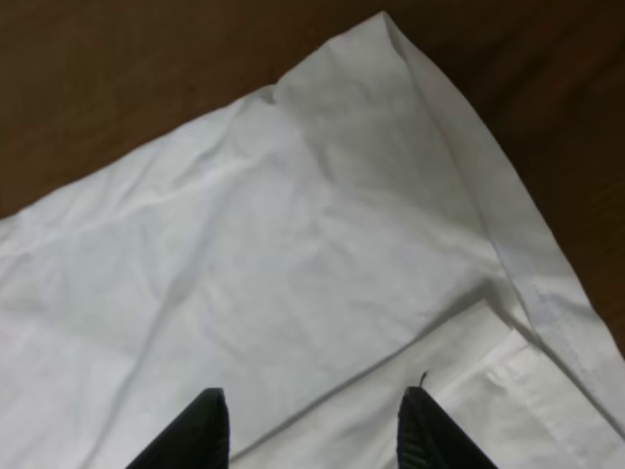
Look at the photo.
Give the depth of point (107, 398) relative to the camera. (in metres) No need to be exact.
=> 0.28 metres
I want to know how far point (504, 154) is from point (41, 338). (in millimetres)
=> 266 millimetres
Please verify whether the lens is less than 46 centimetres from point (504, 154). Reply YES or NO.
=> YES
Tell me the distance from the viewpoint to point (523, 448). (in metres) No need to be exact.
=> 0.22 metres
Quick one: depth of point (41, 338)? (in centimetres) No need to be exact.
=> 30 centimetres
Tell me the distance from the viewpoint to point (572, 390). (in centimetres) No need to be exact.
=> 22 centimetres
